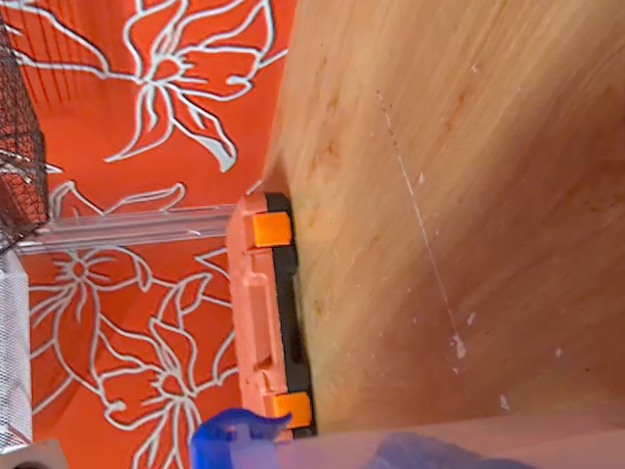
Question: What depth does the camera see the spot at (134, 35) at? (Unit: millimeters) Just the number.
Answer: 644

Question: does the camera sit more than 600mm from the spot at (495, 125)
True or false?
Answer: false

Question: camera to the spot at (212, 198) distance pls
(Unit: millimeters) Just the number.
Answer: 947

Question: Looking at this photo, is the spot at (73, 72) or the spot at (452, 211) farther from where the picture was taken?
Answer: spot at (73, 72)

Question: If I'm looking through this camera, how far away is the spot at (458, 377)? (Unit: millimeters) Just the number.
Answer: 325

